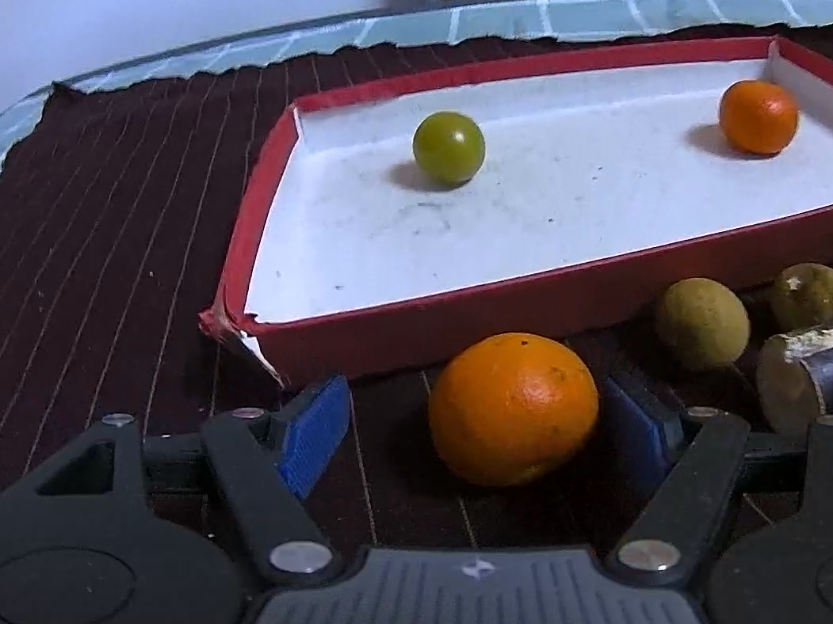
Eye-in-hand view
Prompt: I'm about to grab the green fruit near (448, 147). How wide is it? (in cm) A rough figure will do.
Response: 3cm

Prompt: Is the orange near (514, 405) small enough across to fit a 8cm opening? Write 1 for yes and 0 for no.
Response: 1

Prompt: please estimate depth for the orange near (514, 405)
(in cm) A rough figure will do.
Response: 12cm

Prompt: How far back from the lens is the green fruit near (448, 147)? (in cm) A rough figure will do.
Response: 27cm

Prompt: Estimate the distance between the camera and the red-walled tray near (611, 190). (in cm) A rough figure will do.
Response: 26cm

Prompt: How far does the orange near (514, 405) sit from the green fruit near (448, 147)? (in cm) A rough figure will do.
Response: 16cm

